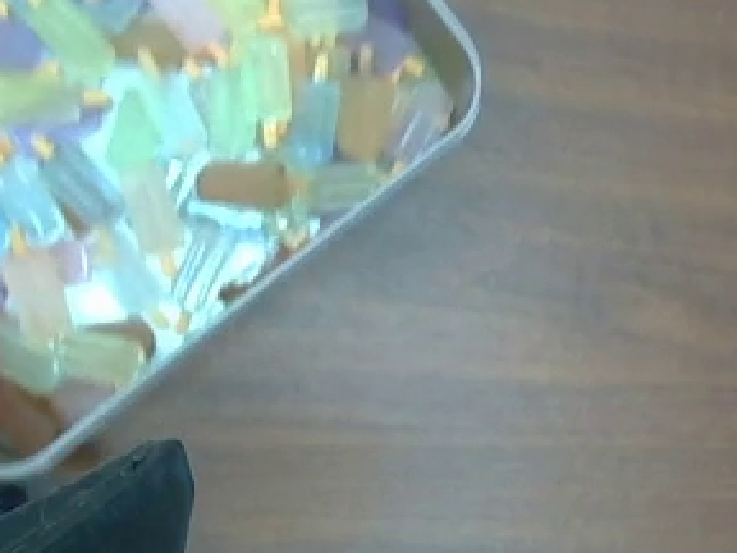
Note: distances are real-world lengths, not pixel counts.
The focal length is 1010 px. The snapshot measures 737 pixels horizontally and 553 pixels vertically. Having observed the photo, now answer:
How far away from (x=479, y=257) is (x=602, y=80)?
79 millimetres

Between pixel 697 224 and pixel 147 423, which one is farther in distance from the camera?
pixel 697 224

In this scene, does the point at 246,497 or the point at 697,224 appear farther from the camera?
the point at 697,224

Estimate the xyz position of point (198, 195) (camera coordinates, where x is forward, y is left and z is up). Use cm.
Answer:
(33.0, 5.3, 2.5)

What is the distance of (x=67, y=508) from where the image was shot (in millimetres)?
115

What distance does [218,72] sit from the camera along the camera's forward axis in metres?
0.331

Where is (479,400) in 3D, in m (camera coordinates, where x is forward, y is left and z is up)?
(0.348, -0.039, -0.043)

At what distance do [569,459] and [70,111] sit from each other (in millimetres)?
201

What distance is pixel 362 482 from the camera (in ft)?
1.119

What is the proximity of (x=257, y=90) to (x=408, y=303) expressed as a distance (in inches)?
3.35

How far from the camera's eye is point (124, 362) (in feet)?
1.066

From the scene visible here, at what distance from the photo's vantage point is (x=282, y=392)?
33.9 cm

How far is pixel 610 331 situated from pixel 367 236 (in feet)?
0.306

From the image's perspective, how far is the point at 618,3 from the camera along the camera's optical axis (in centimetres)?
36.2

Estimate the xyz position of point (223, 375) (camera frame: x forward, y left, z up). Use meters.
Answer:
(0.337, 0.047, -0.033)

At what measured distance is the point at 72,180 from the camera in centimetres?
32.6

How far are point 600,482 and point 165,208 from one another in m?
0.176

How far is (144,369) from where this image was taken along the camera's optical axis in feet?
1.056

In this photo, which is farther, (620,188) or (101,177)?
(620,188)

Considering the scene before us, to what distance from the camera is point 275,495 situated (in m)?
0.337

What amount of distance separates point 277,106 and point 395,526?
145 mm
